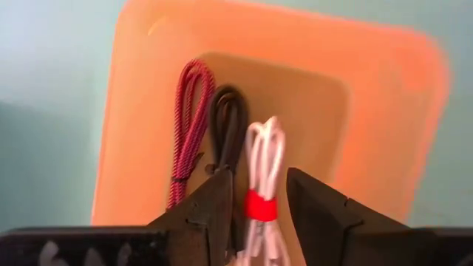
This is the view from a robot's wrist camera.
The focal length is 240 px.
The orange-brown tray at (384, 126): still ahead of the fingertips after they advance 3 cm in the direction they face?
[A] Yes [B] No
A
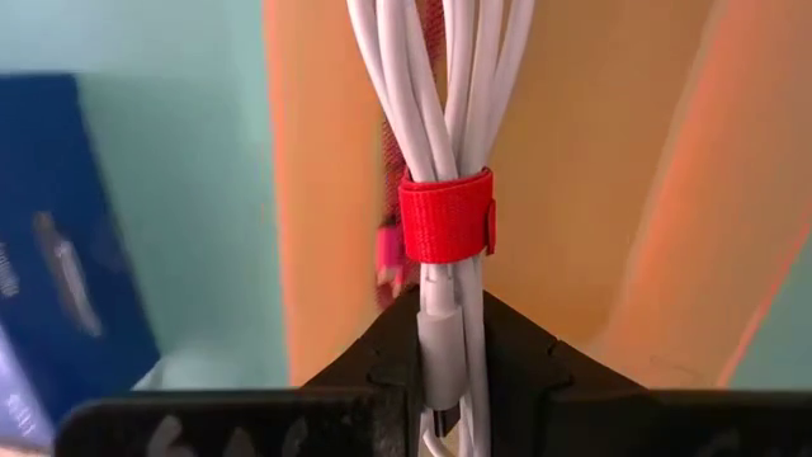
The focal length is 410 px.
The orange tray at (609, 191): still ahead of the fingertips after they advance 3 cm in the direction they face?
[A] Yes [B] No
A
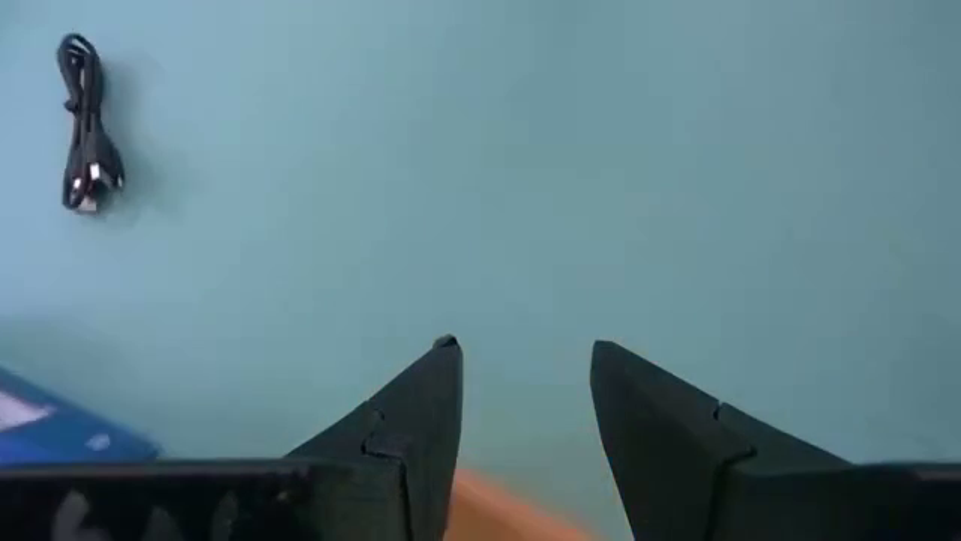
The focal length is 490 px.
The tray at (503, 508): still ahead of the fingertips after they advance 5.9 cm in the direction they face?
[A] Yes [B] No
A
